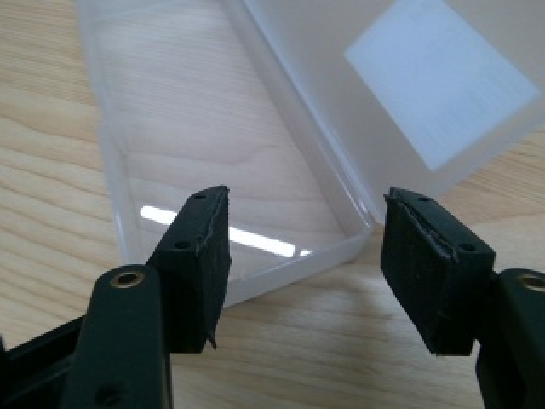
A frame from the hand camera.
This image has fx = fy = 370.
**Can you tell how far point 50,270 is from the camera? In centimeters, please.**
Approximately 12.4 cm.

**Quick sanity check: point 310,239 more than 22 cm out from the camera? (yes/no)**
no

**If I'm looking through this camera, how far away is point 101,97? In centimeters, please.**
16.5 cm.

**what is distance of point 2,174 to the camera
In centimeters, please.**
Its depth is about 14.5 cm.

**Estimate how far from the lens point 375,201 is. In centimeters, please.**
That's 12.5 cm.

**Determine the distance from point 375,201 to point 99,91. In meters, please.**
That's roughly 0.130 m.

